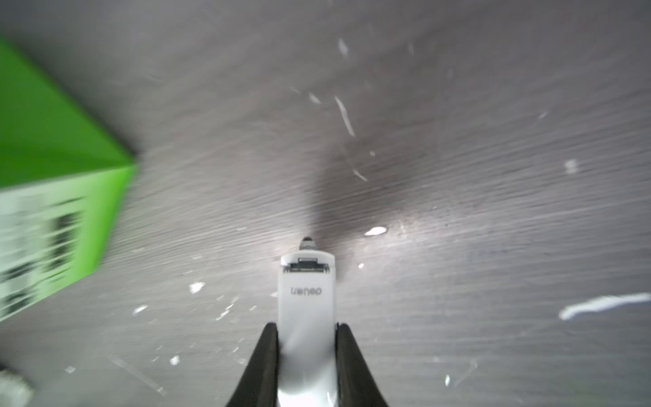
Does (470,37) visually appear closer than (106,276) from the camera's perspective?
Yes

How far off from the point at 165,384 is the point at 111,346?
0.220 ft

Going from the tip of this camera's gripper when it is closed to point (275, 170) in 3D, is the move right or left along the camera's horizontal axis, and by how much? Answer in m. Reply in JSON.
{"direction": "left", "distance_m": 0.021}

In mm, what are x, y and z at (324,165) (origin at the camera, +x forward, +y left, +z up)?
(114, -5, 19)

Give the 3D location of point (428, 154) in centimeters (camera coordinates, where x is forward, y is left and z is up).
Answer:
(10.1, -5.1, 2.1)

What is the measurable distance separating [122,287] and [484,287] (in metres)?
0.260

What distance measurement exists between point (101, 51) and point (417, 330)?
0.227m

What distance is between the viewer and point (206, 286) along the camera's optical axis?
167 millimetres

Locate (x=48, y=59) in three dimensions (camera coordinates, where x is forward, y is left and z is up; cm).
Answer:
(12.4, 14.5, 7.5)

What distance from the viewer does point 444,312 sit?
0.430 ft

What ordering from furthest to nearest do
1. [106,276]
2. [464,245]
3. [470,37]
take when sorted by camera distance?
[106,276] > [464,245] > [470,37]

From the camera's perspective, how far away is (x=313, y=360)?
77 mm

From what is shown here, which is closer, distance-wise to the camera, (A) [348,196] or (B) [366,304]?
(A) [348,196]

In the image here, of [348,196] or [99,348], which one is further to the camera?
[99,348]

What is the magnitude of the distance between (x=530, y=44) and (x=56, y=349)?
477 millimetres

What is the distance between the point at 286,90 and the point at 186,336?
20.7cm

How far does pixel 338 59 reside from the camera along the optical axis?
0.095m

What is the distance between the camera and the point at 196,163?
129 mm

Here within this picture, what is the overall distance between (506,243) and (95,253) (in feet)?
0.855

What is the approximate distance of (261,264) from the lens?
0.147 meters

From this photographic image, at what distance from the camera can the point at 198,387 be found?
230 millimetres

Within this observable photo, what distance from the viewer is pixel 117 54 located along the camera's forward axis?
11.4 cm

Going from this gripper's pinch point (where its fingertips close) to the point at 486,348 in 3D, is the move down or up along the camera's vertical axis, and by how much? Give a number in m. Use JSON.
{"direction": "down", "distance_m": 0.029}

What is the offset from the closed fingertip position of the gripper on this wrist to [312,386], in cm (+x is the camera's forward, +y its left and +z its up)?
(-1.9, 0.1, -0.6)

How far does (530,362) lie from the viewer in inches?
5.17

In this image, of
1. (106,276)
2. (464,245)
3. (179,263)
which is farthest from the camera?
(106,276)

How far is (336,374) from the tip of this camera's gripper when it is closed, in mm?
28
